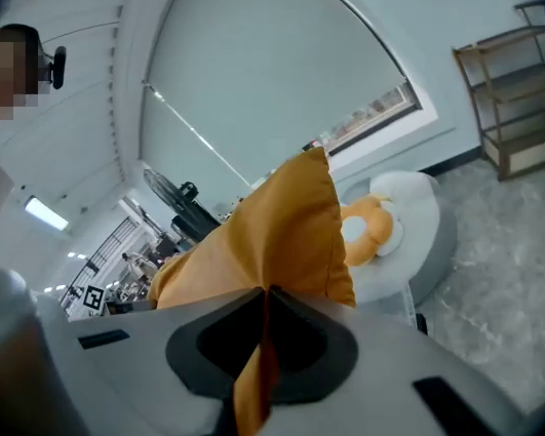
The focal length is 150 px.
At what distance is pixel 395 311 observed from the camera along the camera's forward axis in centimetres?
38.1

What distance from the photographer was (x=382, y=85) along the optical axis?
2.253 ft

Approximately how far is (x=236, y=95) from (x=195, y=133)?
76.5 centimetres

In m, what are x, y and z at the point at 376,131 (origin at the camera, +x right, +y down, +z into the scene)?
(0.809, -0.659, 0.978)

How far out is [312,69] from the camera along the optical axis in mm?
781

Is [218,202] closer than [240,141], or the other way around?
[240,141]

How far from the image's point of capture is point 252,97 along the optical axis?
1073 mm

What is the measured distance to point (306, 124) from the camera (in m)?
1.091

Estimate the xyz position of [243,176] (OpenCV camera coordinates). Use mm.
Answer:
(-342, -488, 1784)

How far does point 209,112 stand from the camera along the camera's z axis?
1.304 meters

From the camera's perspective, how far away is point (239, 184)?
1.899 meters

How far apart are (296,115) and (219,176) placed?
129.2cm

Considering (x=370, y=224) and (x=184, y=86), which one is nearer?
(x=370, y=224)

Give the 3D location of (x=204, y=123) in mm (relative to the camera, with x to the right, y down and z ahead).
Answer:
(-730, -1019, 1424)

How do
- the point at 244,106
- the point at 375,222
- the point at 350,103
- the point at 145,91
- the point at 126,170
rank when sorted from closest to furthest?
the point at 375,222 < the point at 350,103 < the point at 244,106 < the point at 145,91 < the point at 126,170

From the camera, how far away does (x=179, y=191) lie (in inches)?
46.97

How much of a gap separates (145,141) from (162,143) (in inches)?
22.57

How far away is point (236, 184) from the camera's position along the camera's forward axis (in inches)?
75.74

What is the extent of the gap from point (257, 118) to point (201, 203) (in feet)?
6.321

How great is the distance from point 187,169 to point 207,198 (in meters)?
0.577

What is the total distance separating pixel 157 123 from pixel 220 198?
4.806 ft

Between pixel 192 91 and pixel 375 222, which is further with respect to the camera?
pixel 192 91

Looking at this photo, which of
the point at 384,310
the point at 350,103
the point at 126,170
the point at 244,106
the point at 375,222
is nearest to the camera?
the point at 384,310
